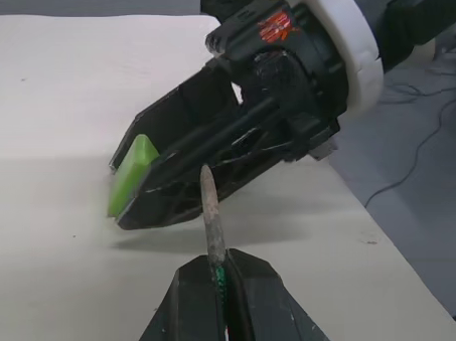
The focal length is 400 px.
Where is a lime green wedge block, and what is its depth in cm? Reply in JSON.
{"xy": [141, 154], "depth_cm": 17.5}
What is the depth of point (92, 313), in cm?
13.9
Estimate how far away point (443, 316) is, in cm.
14.1
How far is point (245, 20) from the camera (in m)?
0.15
